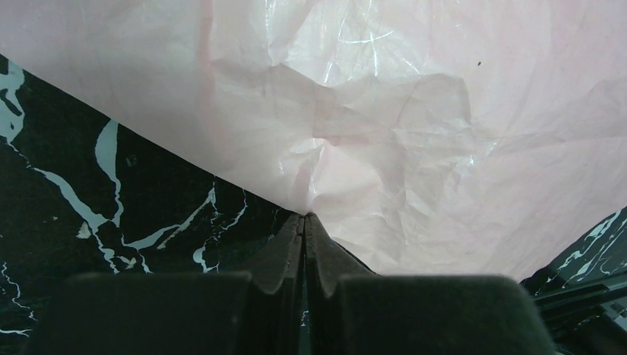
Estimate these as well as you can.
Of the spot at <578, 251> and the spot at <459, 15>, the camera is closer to the spot at <459, 15>.
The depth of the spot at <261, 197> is 0.135 m.
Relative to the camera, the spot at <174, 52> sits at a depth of 0.096 m.
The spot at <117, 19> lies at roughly 0.087 m from the camera.
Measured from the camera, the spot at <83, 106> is 0.096 m away.
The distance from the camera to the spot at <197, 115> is 0.108 m.
